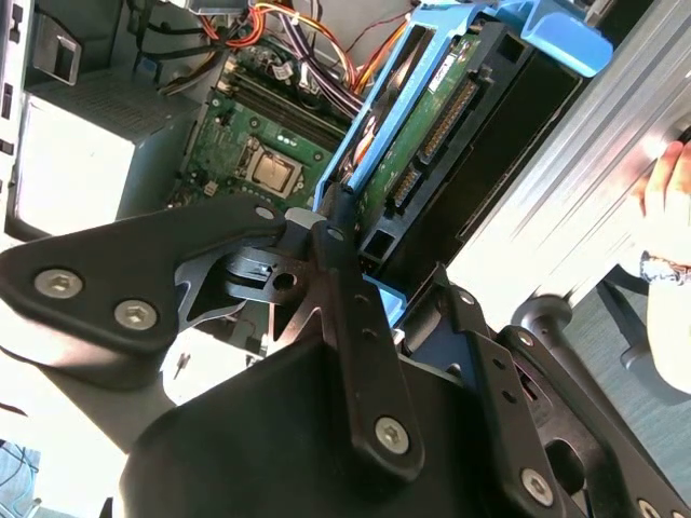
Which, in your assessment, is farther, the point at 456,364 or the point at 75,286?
the point at 456,364

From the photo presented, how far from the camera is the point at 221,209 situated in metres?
0.104

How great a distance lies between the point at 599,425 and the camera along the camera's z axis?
97mm

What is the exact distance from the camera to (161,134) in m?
0.367

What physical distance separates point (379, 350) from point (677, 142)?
0.497 m

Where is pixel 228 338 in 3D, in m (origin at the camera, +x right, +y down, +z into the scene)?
(-0.109, 0.077, 0.402)

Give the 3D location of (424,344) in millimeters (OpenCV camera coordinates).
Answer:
(23, 25, 123)

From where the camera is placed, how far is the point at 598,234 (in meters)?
0.513

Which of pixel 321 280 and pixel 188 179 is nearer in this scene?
pixel 321 280

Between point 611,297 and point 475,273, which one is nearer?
point 475,273

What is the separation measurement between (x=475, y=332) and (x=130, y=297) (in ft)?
0.248

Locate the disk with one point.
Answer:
(427, 120)

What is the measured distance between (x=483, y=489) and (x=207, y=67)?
0.436 metres

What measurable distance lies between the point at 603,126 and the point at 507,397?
466mm

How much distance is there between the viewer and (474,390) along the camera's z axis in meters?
0.087

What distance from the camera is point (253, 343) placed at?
414 mm

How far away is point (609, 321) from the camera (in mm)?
1622

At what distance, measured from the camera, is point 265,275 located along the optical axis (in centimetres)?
11.4
